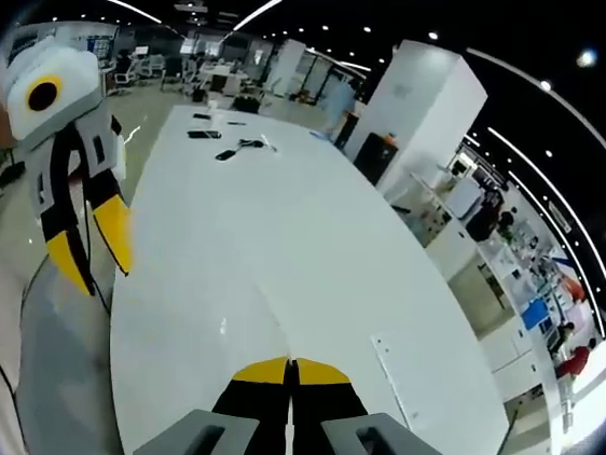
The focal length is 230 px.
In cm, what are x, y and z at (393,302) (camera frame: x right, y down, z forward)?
(28.1, 22.5, 63.7)

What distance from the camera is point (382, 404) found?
1.221 feet

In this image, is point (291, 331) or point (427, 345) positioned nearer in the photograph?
point (291, 331)

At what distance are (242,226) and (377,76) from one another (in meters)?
3.52

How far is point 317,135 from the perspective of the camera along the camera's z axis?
1721 mm

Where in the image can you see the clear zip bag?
[400, 373]

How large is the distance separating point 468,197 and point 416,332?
2.02 meters

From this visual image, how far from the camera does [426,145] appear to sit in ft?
7.96

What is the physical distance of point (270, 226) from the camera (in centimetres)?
66.0

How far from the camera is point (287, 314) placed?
0.47 m

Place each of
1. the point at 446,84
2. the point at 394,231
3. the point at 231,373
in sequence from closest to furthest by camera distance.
1. the point at 231,373
2. the point at 394,231
3. the point at 446,84

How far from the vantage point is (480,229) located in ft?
5.90

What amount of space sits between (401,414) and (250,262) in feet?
1.75

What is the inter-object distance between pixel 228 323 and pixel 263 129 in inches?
48.11

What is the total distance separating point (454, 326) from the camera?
0.69 meters

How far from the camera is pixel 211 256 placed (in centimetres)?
50.0

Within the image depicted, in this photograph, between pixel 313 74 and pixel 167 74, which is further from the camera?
pixel 313 74

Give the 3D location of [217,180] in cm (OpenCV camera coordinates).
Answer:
(-28.9, -16.5, 72.9)

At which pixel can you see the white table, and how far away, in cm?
[266, 188], 81.2 cm
